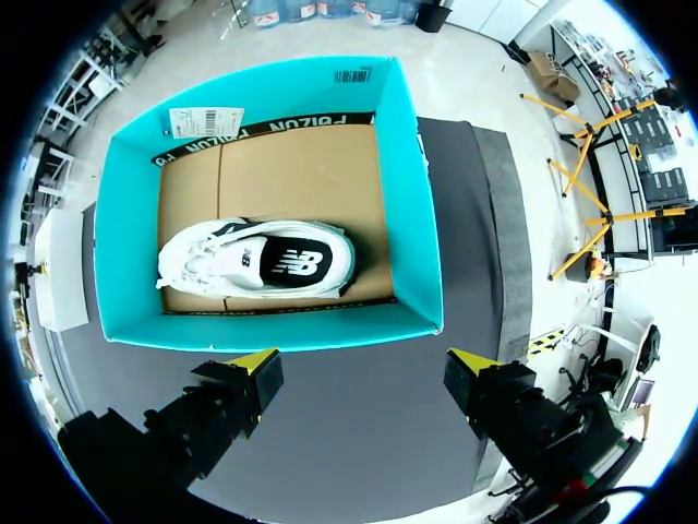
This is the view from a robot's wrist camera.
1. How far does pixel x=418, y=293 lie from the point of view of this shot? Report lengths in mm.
~224 millimetres.
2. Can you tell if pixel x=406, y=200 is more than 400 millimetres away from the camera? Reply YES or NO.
NO.
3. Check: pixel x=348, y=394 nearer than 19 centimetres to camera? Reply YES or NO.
NO.
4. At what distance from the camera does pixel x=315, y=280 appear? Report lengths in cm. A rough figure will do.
~27 centimetres.
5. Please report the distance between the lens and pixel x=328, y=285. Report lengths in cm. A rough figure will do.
~23 centimetres.
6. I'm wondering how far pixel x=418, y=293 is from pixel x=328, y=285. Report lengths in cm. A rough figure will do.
~9 centimetres.
